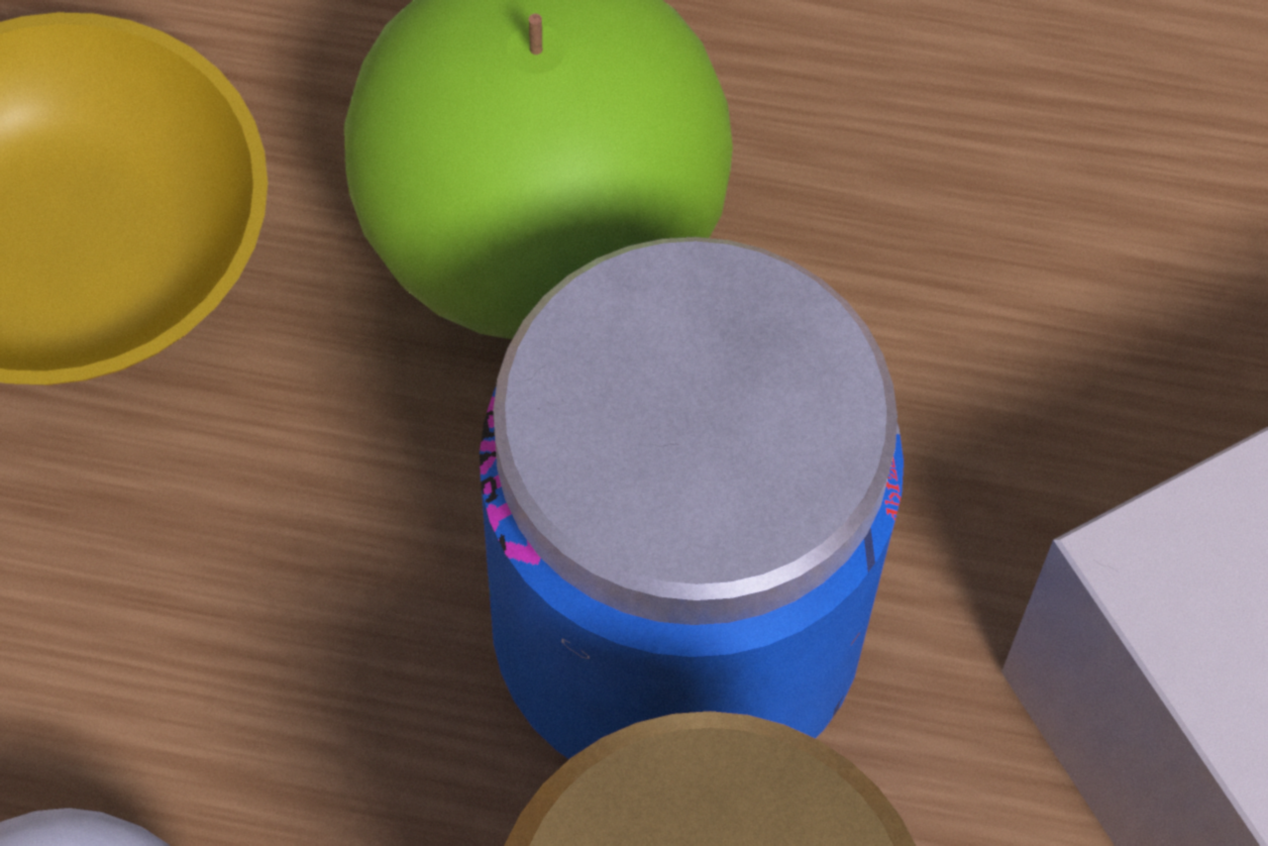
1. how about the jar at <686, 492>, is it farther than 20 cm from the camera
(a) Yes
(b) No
a
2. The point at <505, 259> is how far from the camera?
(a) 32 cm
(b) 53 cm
b
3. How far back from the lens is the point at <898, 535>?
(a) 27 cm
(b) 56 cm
b
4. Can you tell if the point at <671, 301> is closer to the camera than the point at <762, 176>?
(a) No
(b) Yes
b
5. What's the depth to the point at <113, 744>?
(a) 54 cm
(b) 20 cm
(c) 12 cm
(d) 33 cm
a
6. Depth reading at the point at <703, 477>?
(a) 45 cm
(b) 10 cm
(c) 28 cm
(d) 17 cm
a
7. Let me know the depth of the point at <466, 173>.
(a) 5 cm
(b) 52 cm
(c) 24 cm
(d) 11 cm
b
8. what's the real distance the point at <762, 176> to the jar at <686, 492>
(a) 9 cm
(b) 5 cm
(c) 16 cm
c
